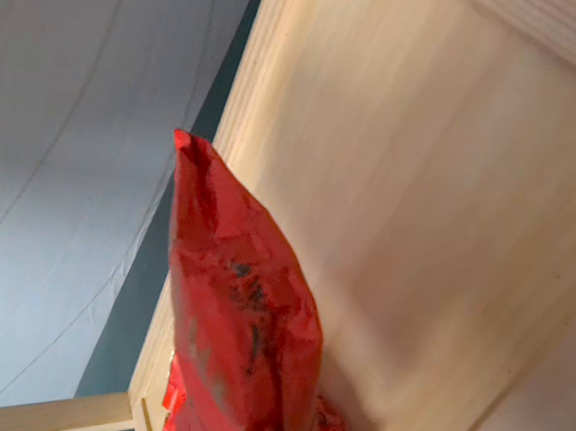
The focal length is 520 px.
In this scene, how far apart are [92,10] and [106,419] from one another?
0.695ft

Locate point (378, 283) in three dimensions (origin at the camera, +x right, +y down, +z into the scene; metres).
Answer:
(0.026, 0.018, 0.151)

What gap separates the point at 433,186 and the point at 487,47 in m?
0.034

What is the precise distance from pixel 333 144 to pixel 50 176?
0.241m

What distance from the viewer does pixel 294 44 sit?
7.69 inches

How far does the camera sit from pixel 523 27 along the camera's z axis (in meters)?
0.121

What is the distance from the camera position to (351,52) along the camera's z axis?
169 mm

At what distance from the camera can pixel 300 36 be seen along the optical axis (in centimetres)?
19.3

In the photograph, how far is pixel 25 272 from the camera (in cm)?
39.7

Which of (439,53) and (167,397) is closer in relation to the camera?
(439,53)

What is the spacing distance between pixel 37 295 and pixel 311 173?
32.9 cm

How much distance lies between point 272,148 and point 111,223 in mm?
223

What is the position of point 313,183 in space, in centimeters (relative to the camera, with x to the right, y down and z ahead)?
(0.9, -1.1, 18.1)

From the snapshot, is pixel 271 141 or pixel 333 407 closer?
pixel 333 407

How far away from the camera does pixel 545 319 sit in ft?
0.358

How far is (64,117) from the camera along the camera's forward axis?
12.29 inches

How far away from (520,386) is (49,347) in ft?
1.525

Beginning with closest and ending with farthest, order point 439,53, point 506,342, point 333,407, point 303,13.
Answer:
1. point 506,342
2. point 439,53
3. point 333,407
4. point 303,13

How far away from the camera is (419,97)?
0.144m

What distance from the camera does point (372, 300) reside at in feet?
0.502

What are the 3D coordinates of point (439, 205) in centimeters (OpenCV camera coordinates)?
(3.9, -0.2, 13.5)

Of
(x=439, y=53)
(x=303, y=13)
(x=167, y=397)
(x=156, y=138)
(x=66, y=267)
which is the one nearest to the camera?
(x=439, y=53)
